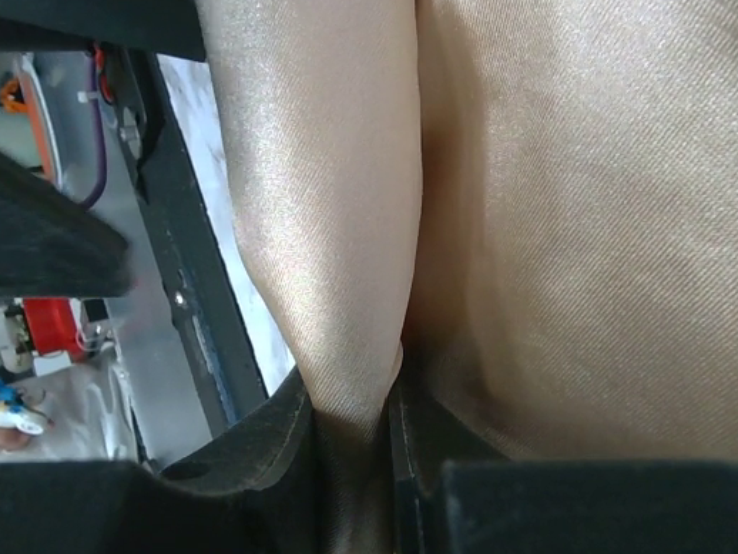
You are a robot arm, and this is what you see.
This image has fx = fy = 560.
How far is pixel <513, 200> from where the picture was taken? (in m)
0.105 metres
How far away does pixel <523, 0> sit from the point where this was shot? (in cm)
9.3 centimetres
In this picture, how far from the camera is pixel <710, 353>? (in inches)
3.1 inches
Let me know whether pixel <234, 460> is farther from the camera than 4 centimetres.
Yes
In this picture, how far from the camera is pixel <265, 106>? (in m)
0.093 metres
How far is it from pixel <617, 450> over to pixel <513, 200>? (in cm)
4.9 centimetres
